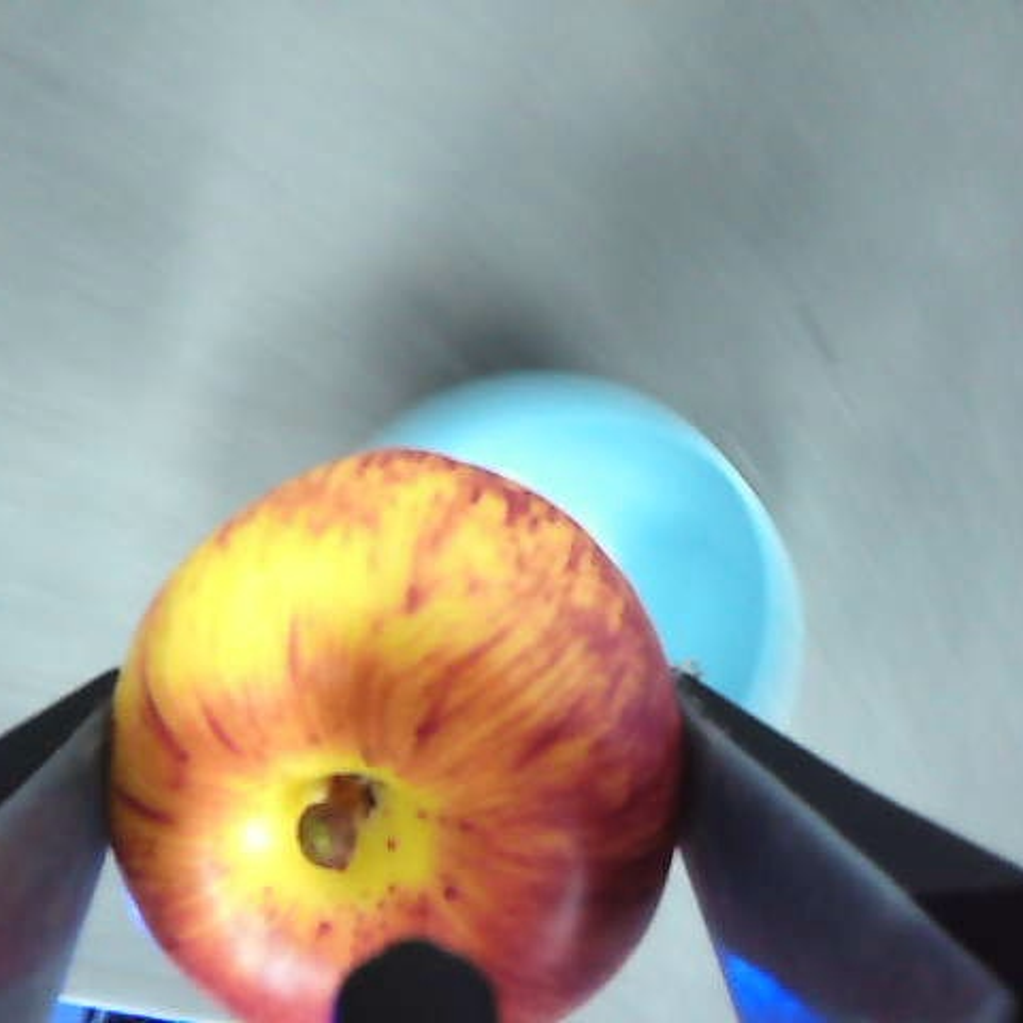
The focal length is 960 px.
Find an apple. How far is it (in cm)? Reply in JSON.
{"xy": [399, 723], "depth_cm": 10.0}
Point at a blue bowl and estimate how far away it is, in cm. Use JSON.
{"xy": [593, 446], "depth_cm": 26.5}
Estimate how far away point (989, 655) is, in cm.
32.2
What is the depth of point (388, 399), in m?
0.289
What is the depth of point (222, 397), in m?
0.282
